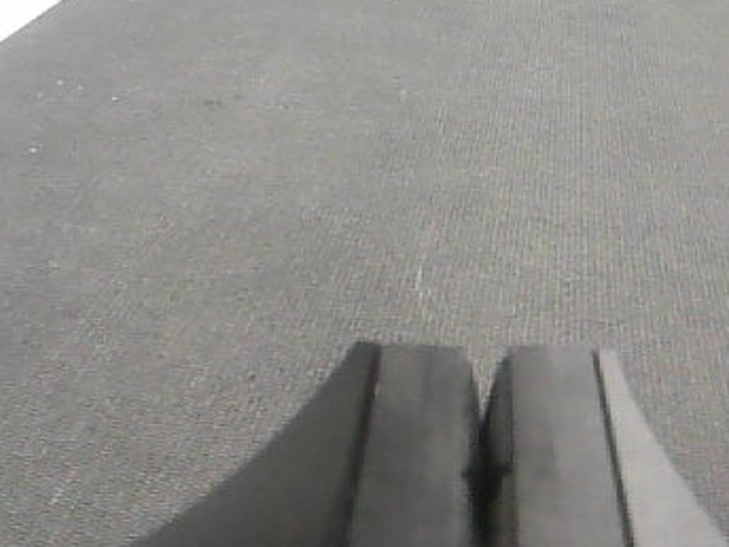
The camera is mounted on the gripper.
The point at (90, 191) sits 42.6 centimeters from the camera.
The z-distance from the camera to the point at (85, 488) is 28.4 centimeters.
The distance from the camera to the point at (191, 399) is 31.7 centimeters.
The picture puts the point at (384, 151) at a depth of 47.4 centimeters.
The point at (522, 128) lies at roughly 51.1 centimeters from the camera.
